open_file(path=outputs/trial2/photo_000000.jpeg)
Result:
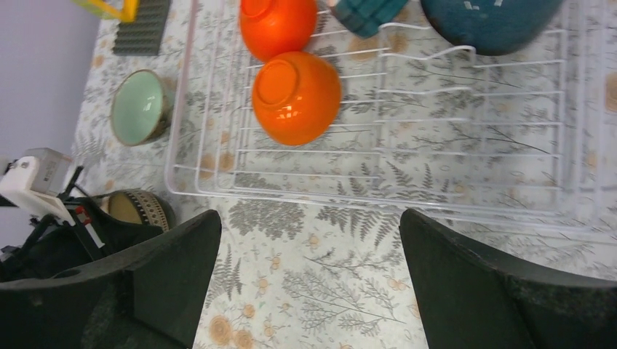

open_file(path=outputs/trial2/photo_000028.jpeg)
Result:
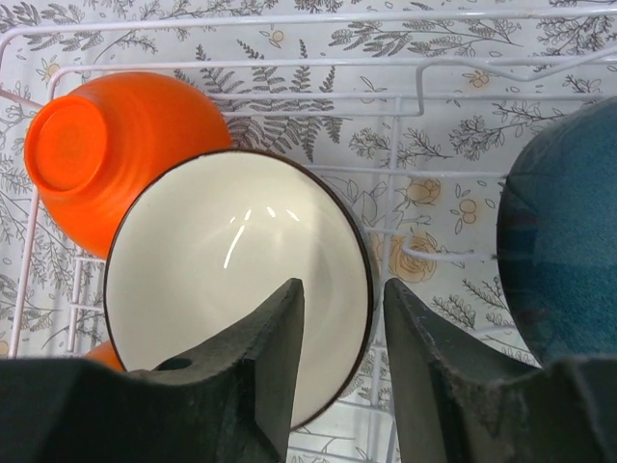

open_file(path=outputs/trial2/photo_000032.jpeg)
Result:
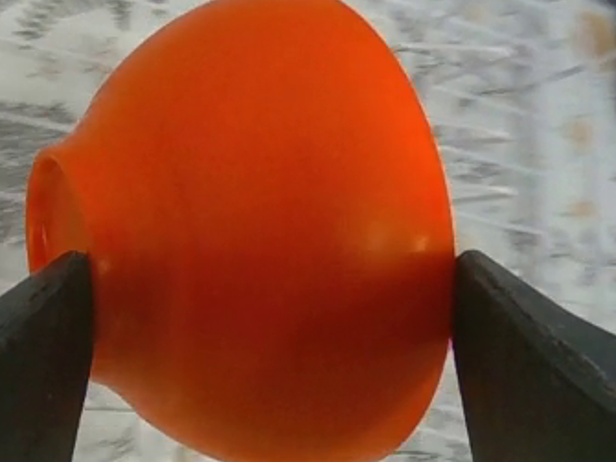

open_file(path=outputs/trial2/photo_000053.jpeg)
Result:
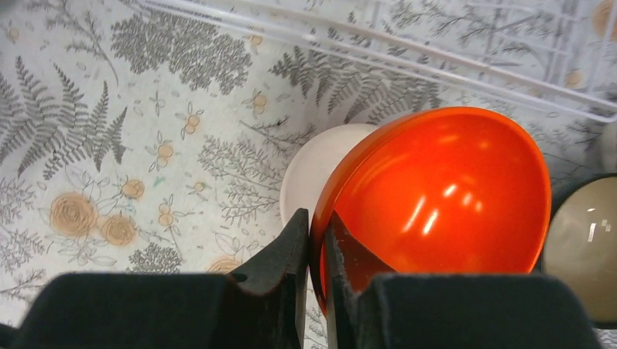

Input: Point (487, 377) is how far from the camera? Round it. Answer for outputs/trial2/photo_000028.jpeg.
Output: It's roughly 0.06 m from the lens.
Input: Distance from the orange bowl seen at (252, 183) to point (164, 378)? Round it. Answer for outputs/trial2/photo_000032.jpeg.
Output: Close to 0.04 m.
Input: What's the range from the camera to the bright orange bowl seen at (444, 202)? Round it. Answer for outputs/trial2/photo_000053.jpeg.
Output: It's about 0.17 m away.
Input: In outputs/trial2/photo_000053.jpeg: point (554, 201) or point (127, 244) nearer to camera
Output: Point (554, 201) is in front.
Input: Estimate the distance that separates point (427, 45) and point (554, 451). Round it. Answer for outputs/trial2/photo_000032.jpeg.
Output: It comes to 0.35 m.
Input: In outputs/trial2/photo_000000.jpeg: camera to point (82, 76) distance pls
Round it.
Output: Point (82, 76) sits about 0.70 m away.
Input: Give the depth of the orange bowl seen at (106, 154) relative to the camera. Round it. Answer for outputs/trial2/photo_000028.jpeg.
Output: 0.20 m from the camera.
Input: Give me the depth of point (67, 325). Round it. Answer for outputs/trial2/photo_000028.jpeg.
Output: Approximately 0.30 m.
